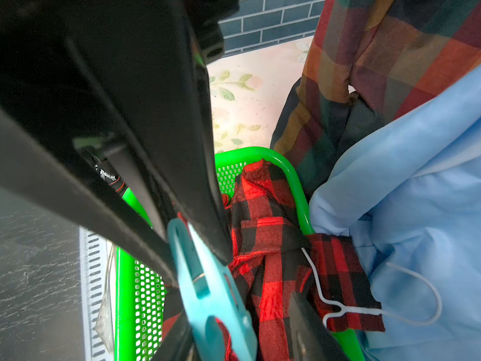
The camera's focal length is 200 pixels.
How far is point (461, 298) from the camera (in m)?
0.230
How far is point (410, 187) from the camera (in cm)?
17.4
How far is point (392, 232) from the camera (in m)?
0.232
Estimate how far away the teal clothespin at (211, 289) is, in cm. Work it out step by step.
Real span: about 2.0 cm
Opposite edges: (182, 299), (234, 283)
Apparent span = sqrt((234 - 182)^2 + (299 - 283)^2) = 54 px
Depth = focal length * real span / apparent span = 200 * 2.0 / 54 = 7.4 cm
